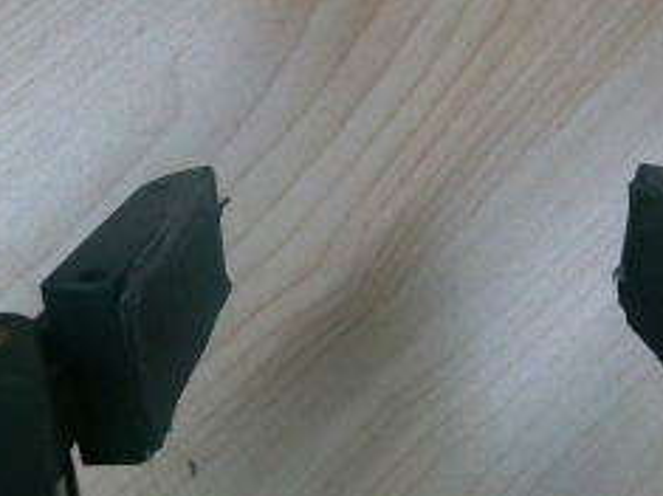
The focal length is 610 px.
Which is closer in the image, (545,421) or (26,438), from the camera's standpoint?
(26,438)

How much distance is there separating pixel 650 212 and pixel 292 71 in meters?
0.103

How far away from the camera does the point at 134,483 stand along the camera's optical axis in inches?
6.08

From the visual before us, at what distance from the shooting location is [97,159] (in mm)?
162

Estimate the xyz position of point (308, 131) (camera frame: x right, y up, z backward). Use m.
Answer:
(-0.006, 0.031, -0.163)

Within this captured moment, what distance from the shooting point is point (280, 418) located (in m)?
0.156

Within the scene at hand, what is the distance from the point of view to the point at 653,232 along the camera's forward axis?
94mm

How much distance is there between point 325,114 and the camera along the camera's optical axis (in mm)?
164

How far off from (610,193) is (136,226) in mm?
129

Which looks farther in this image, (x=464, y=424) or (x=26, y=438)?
(x=464, y=424)

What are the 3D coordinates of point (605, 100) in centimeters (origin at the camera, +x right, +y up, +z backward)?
(7.7, 4.2, -16.5)

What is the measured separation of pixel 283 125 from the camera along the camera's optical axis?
6.44 inches

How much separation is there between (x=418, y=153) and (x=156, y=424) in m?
0.105

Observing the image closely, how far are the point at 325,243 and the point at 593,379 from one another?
0.079 metres

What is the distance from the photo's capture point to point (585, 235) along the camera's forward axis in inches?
6.36

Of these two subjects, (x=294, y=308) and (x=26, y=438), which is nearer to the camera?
(x=26, y=438)

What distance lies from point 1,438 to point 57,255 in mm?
106

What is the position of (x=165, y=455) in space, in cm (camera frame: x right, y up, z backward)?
(-4.0, -5.0, -15.5)

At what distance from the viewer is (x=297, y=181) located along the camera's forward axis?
0.162 m

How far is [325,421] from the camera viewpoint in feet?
0.512

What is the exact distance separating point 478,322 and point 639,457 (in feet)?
0.180
